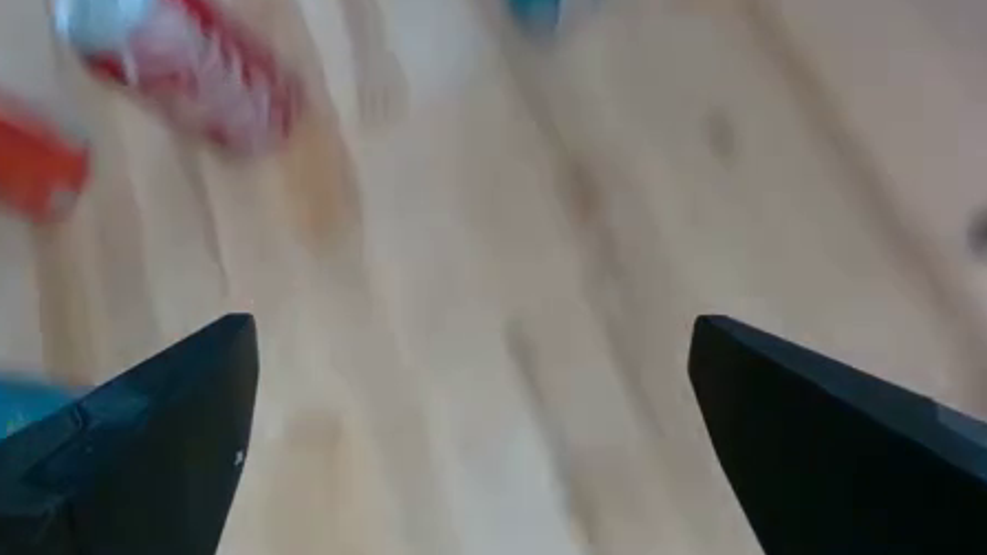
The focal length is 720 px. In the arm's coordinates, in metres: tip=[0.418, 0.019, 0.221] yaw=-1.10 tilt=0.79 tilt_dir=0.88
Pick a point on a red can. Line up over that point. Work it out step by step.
Red can: at (161, 40)
Going straight down, the gripper lands at: (647, 440)
Gap right in the picture ≈ -0.169 m
Gap up in the picture ≈ 0.159 m
Picture right, in the arm's axes = (cos(yaw), sin(yaw)) = (cos(-1.10), sin(-1.10)) = (0.454, -0.891)
Picture up, in the arm's axes = (-sin(yaw), cos(yaw)) = (0.891, 0.454)
Move = gap right · picture right + gap up · picture up = -0.169 · (0.454, -0.891) + 0.159 · (0.891, 0.454) = (0.065, 0.223) m
Goal = tip + move = (0.418, 0.019) + (0.065, 0.223) = (0.483, 0.242) m
Distance to move = √(0.065² + 0.223²) = 0.232 m
Already lined up (within 0.02 m)? 0.232 ≥ 0.02, so no
